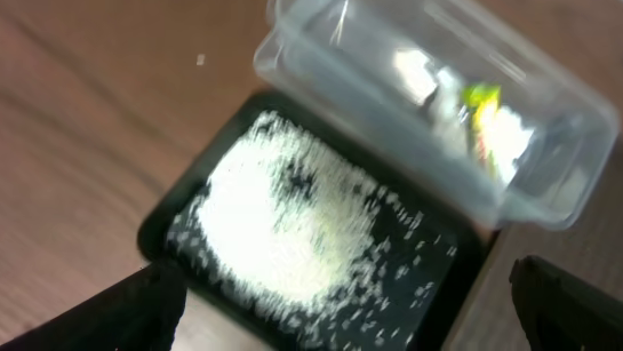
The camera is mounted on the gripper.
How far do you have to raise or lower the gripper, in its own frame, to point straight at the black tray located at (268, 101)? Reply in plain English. For the arm to point straight at the black tray located at (268, 101), its up/down shift in gripper coordinates is 5.8cm down.
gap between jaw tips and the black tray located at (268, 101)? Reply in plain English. The gap from the gripper tips to the black tray is around 31.8cm.
